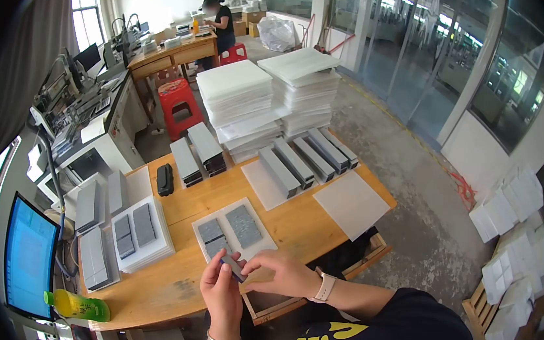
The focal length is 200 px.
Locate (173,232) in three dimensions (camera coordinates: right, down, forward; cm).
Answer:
(-25.5, 15.5, 45.0)

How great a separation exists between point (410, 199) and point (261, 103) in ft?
4.920

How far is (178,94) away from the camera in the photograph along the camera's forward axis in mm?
1627

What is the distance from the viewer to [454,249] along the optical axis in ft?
3.227

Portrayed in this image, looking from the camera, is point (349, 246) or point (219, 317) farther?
point (349, 246)

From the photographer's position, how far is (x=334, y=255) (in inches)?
19.79

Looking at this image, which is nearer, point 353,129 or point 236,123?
point 236,123

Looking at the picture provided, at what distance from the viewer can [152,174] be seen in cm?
55.9

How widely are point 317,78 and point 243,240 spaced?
43.9 centimetres

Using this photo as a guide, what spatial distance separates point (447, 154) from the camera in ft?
5.169

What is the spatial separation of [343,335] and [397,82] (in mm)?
2429

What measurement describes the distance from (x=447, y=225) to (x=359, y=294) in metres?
1.602

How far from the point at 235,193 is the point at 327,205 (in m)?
0.239

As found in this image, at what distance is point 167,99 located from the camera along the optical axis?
1.512 meters

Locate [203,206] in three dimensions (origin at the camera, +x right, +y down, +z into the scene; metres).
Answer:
(-0.181, 0.093, 0.498)

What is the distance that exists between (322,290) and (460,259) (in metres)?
1.616

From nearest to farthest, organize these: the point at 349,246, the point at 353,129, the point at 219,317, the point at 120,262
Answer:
the point at 219,317 → the point at 120,262 → the point at 349,246 → the point at 353,129

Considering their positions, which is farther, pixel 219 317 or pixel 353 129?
pixel 353 129

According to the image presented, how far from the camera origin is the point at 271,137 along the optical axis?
1.943ft

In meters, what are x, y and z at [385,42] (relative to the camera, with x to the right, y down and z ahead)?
(1.469, -1.730, 1.941)

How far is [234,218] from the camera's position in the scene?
46.9 centimetres

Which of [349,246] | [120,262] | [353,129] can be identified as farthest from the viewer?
[353,129]

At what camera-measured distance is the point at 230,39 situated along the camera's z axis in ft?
7.769
